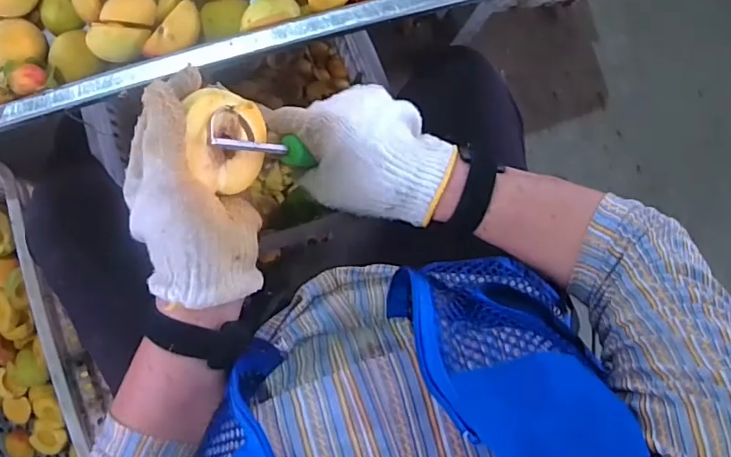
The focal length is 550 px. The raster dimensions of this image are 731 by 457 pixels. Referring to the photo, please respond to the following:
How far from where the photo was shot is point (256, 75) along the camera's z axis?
755 mm

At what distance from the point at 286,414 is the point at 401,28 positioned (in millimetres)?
721

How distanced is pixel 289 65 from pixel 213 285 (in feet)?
1.691

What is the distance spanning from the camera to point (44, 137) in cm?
76.2

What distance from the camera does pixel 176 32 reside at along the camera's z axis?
0.425m

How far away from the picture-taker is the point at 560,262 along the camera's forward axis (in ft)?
1.248

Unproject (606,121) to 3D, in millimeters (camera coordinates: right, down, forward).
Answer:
(467, -173, 958)

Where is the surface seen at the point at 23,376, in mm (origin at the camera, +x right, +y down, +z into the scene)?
(-541, 276, 765)

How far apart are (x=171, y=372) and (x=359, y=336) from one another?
13.6 centimetres

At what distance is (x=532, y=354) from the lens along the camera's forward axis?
1.018 feet

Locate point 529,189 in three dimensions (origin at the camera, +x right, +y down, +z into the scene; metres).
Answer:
(0.118, -0.023, 0.380)

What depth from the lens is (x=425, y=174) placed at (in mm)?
378

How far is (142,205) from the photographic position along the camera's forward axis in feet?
0.989

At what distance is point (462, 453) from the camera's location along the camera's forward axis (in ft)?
0.880

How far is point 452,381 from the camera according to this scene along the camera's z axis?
29.8cm
